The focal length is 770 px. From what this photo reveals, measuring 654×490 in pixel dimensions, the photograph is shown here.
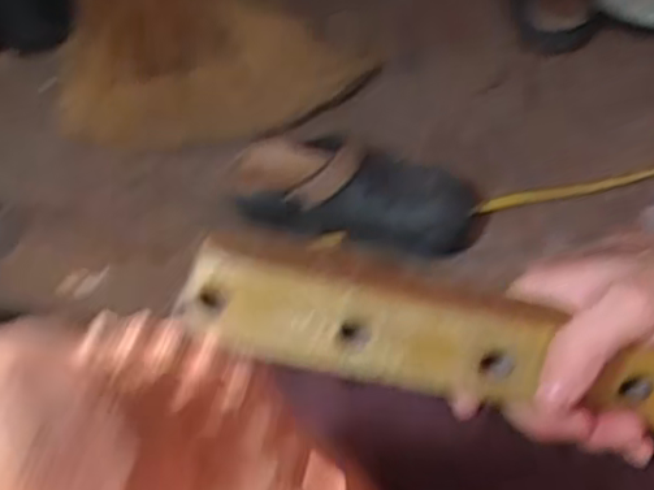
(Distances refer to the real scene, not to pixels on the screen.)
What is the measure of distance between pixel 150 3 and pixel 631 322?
26.66 inches

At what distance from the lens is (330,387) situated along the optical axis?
0.320 m

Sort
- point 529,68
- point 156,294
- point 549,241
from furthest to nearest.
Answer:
point 529,68 → point 549,241 → point 156,294

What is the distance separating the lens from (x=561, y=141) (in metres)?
0.753

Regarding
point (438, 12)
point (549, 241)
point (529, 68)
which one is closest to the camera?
point (549, 241)

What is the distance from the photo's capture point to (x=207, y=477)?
117mm

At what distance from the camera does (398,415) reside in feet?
1.071

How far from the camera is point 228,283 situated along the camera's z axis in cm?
30.4

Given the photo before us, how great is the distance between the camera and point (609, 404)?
32.0 centimetres

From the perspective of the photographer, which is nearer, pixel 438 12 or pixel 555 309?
pixel 555 309

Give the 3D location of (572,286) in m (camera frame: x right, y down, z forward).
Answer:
(0.101, 0.017, 0.321)

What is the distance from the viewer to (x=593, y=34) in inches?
32.82

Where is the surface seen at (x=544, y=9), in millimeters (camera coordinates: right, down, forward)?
(287, -311, 1039)

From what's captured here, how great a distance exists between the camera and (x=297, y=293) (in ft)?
1.000

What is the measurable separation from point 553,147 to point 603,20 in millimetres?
184

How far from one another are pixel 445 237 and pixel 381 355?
0.356 meters

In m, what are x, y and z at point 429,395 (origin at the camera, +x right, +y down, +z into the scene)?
(0.043, 0.063, 0.323)

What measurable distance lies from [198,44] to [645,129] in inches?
17.95

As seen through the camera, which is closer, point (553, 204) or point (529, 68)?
point (553, 204)

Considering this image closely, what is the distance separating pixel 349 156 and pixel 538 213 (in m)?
0.184

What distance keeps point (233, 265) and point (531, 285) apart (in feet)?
0.415

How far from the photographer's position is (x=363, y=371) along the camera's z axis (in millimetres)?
319
